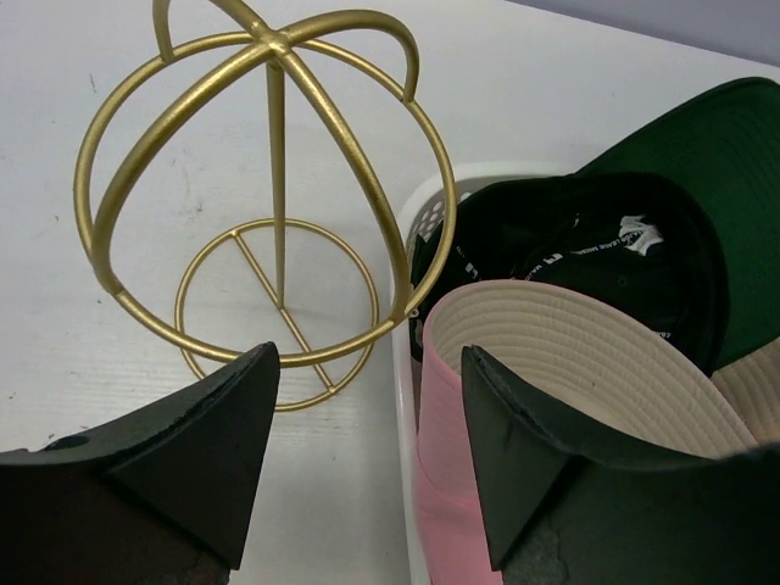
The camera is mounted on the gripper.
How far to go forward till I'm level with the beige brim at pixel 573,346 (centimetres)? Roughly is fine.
Roughly 8 centimetres ahead of the tips.
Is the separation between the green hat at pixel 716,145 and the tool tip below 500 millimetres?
yes
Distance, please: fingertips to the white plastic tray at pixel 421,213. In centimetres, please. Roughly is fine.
Distance is 17 centimetres.
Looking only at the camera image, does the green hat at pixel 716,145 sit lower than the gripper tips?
No.
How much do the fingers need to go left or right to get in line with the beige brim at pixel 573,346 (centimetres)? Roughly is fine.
11 centimetres right.
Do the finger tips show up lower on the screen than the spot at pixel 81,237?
Yes.
